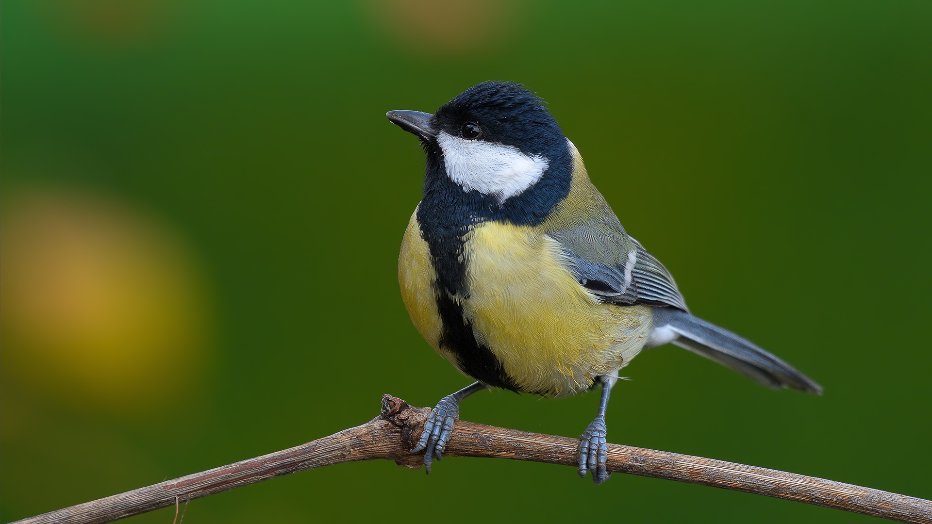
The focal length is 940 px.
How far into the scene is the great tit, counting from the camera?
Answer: 0.231m
